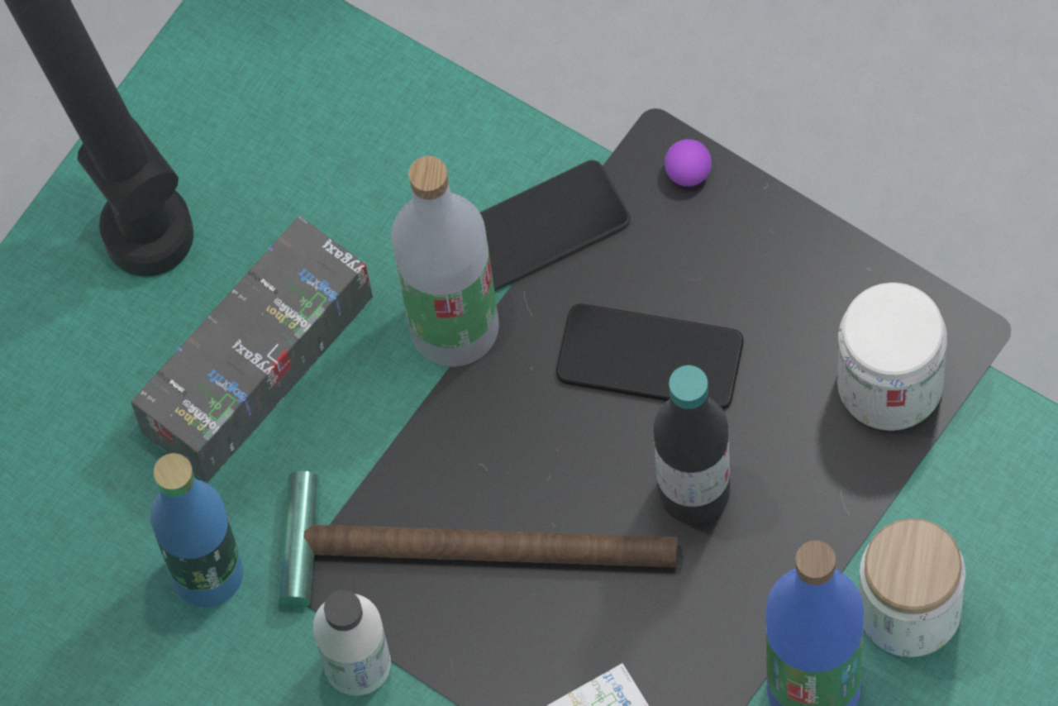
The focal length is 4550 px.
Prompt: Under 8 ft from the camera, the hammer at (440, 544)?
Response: No

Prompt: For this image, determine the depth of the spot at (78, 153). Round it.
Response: Roughly 12 ft

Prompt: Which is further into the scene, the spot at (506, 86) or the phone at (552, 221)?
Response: The spot at (506, 86)

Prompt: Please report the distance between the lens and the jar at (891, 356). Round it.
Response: Roughly 12 ft

